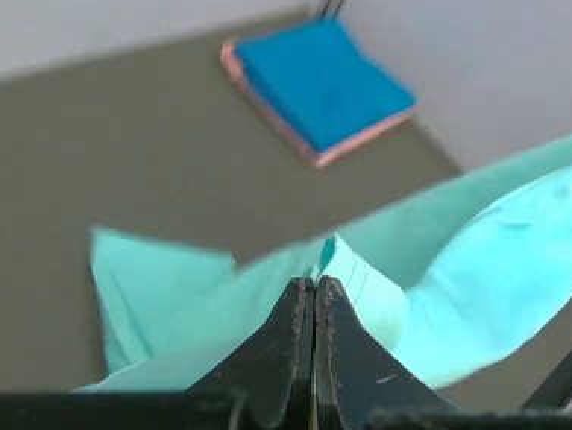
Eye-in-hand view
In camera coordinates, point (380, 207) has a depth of 83 centimeters.
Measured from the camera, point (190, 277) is 67 centimeters away.
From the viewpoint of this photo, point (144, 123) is 79 centimeters away.
